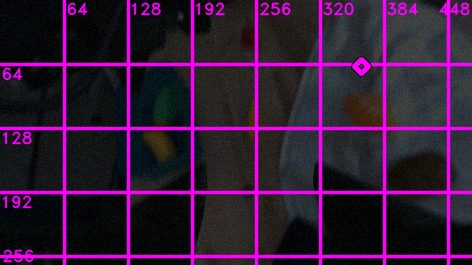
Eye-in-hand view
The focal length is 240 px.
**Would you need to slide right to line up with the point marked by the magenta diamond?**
yep

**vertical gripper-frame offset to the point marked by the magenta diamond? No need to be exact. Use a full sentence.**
To bring the jaws onto the point marked by the magenta diamond vertically in the wrist view, the gripper should travel 2 cm up.

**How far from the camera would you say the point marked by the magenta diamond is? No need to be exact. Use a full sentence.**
The photo places the point marked by the magenta diamond at a depth of 38 cm.

